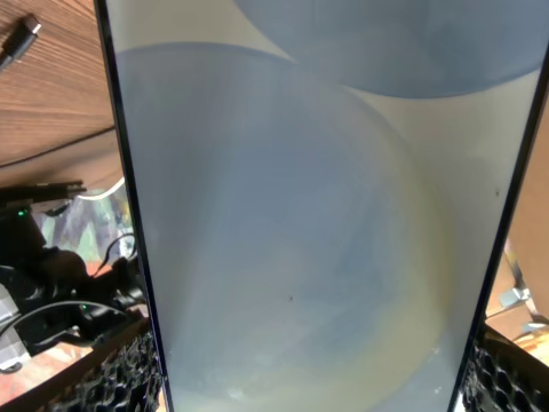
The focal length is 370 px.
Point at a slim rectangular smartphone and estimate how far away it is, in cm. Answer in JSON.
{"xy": [326, 118], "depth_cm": 6.9}
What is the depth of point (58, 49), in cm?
26.2
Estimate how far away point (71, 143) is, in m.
0.449
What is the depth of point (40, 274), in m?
0.481
